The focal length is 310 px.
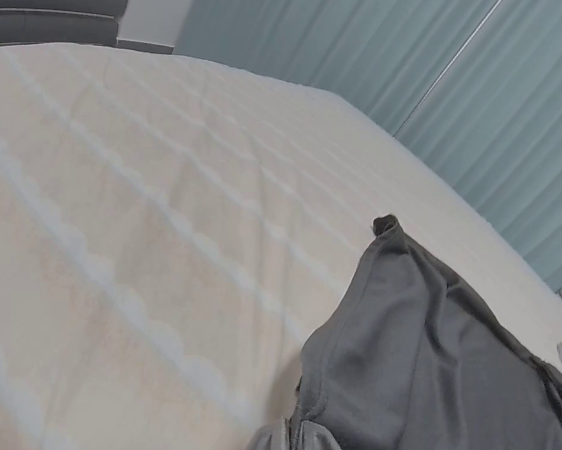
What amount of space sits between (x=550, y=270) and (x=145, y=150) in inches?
77.40

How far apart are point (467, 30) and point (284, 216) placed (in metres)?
1.62

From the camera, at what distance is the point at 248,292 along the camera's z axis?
0.21 meters

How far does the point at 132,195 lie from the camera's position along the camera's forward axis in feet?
0.72

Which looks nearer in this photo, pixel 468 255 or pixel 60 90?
pixel 60 90

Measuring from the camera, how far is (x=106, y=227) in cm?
18.7

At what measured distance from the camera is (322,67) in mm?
1647

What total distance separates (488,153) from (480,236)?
32.44 inches

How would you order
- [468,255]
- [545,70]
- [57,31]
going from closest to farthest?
[468,255]
[545,70]
[57,31]

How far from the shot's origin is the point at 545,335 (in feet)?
1.75

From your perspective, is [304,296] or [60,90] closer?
[304,296]

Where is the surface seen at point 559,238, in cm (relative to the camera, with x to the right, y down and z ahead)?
(148.8, 1.6, 128.0)

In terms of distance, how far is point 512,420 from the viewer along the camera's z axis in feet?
0.79

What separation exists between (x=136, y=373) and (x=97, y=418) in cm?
2.9

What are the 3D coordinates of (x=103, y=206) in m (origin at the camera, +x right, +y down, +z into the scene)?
(-0.122, -0.015, 0.198)

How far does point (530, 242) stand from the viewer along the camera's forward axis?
136.3 centimetres

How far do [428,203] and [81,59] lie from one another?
72.2cm

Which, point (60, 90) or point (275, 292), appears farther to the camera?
point (60, 90)

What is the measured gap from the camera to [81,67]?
334 mm

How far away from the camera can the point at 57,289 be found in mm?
141

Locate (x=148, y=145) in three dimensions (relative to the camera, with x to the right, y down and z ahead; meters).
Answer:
(-0.125, -0.077, 0.278)

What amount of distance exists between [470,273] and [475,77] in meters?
1.31

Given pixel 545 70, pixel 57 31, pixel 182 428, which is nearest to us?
pixel 182 428
